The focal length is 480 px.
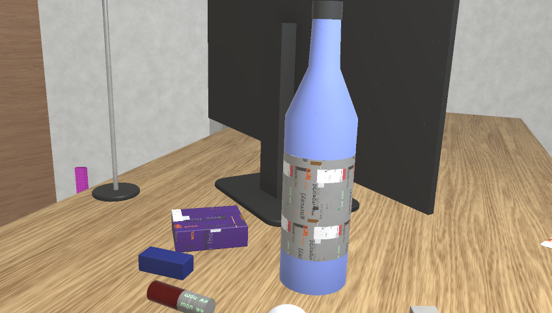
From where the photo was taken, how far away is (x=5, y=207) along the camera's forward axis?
1.428m

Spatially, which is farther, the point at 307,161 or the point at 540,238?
the point at 540,238

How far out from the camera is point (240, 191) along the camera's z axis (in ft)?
2.621

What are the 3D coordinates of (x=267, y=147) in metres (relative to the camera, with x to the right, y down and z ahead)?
(-0.014, -0.014, 0.777)

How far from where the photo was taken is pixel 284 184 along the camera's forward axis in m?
0.513

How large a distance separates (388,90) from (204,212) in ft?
0.952

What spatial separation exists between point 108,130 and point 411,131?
2.348 metres

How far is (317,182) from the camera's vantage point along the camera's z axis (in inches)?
19.03

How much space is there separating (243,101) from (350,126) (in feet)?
1.429

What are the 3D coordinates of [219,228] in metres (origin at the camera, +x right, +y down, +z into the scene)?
(-0.071, 0.091, 0.608)

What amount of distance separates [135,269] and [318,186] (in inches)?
9.44

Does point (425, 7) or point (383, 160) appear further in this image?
point (383, 160)

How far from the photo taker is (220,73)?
0.959 meters

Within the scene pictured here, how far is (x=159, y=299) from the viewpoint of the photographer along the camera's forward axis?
48.1 cm

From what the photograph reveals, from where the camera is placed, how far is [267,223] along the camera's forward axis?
0.692 meters

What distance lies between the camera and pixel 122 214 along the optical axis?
0.714m

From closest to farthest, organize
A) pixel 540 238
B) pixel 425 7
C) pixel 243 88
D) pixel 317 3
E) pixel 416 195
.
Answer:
pixel 317 3 < pixel 425 7 < pixel 416 195 < pixel 540 238 < pixel 243 88
